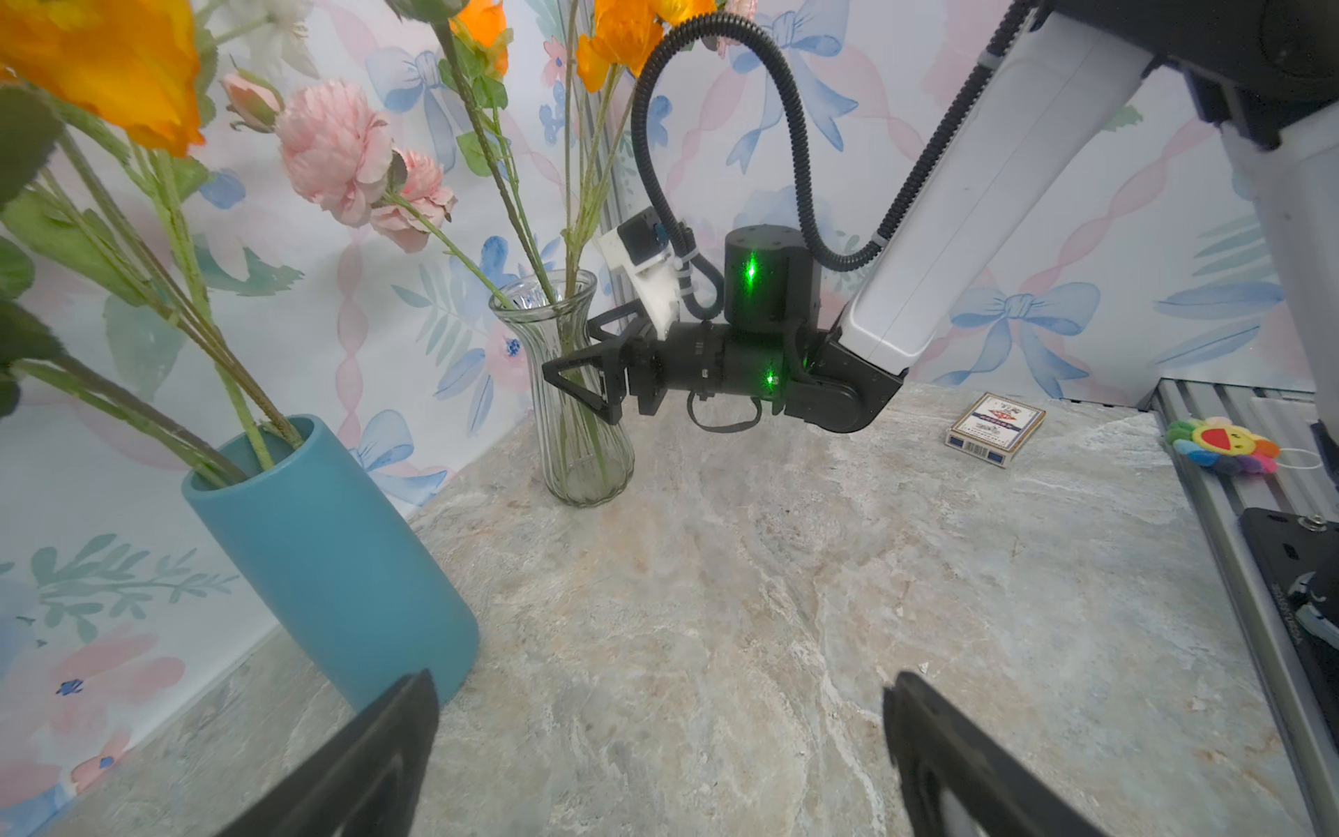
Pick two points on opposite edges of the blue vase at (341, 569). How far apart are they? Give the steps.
Real size ≈ 22.2 cm
Opposite edges: (236, 438), (446, 701)
Size in pixels = √((446 − 236)² + (701 − 438)²) = 337 px
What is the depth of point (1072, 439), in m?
0.485
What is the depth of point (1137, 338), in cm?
53.0
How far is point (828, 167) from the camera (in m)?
0.596
